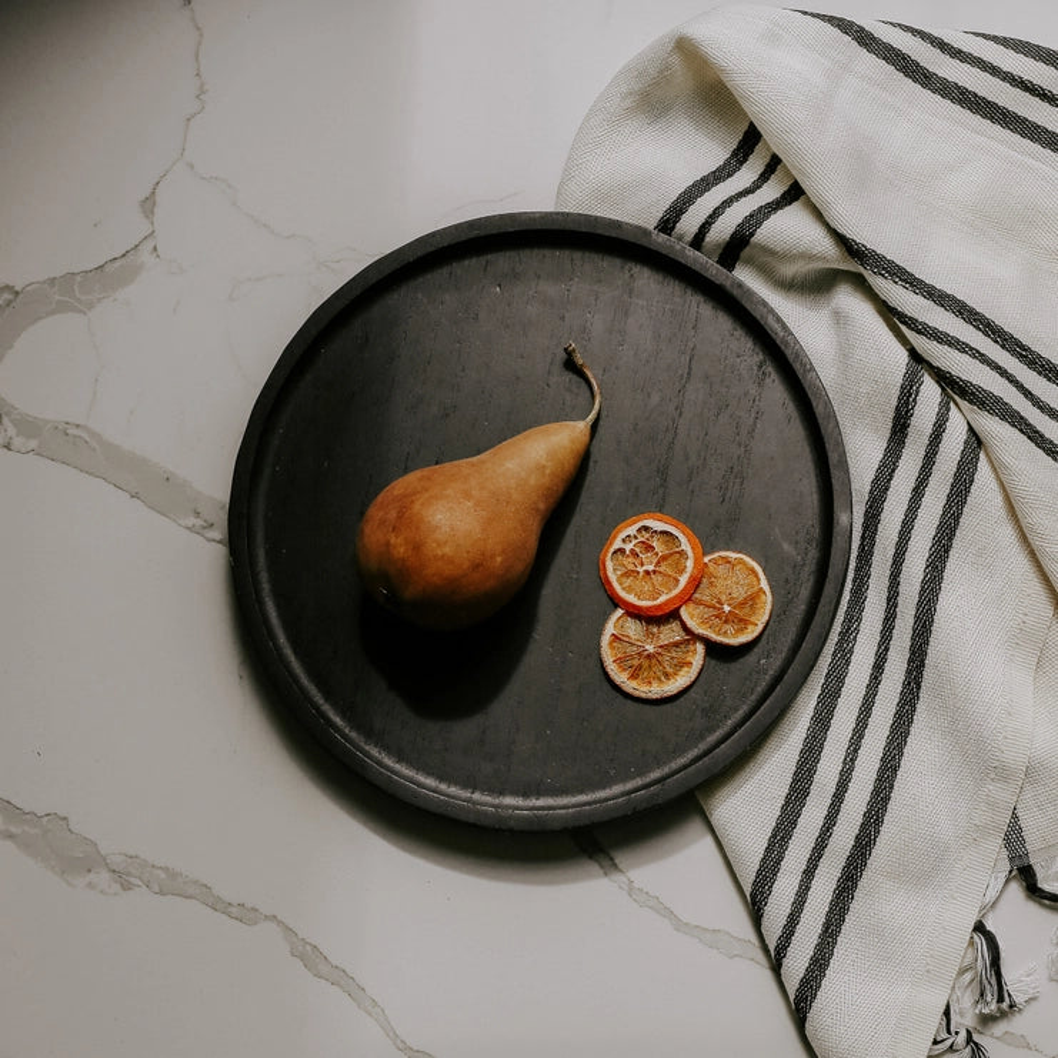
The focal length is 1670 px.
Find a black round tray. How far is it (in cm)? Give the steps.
Pixel: (648, 453)
Endpoints: (366, 774), (700, 256)
Span in the image = √((700 − 366)² + (774 − 256)²) = 616 px
Actual span ≈ 28.1 cm
Depth = focal length × actual span / span in the image = 1670 × 28.1 / 616 = 76.2 cm
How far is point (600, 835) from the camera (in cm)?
76.5
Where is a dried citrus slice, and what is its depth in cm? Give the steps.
Pixel: (650, 564)
Endpoints: (614, 600), (687, 529)
Span in the image = √((687 − 614)² + (600 − 529)²) = 102 px
Actual span ≈ 4.5 cm
Depth = focal length × actual span / span in the image = 1670 × 4.5 / 102 = 73.7 cm
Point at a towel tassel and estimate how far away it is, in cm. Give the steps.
Pixel: (994, 977)
Endpoints: (974, 923), (1014, 1010)
Span in the image = √((1014 − 974)² + (1010 − 923)²) = 96 px
Actual span ≈ 4.3 cm
Depth = focal length × actual span / span in the image = 1670 × 4.3 / 96 = 74.8 cm
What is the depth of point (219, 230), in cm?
79.9
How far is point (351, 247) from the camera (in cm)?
79.9
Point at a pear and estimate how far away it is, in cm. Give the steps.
Pixel: (470, 523)
Endpoints: (381, 603), (598, 406)
Span in the image = √((598 − 381)² + (603 − 406)²) = 293 px
Actual span ≈ 12.5 cm
Depth = focal length × actual span / span in the image = 1670 × 12.5 / 293 = 71.2 cm
